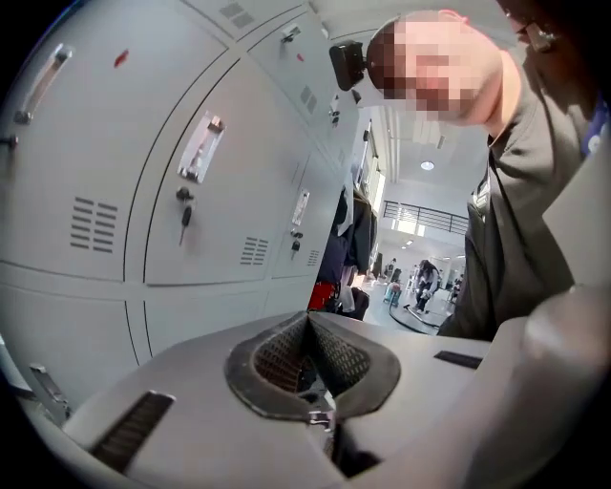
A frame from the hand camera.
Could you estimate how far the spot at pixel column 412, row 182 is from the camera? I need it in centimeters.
489
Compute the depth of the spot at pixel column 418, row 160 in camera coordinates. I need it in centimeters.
430
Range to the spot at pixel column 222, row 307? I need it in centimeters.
27
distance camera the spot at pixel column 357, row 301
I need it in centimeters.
155
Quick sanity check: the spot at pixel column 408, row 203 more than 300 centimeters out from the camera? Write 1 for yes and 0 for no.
1
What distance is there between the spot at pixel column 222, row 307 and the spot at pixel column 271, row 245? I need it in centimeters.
18
